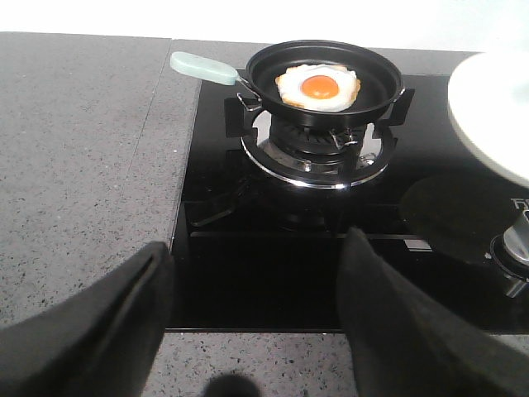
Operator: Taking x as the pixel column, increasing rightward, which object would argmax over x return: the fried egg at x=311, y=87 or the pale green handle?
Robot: The fried egg.
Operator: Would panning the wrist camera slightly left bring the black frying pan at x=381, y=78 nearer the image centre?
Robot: No.
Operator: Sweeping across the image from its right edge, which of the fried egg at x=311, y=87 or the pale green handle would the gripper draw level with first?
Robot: The fried egg.
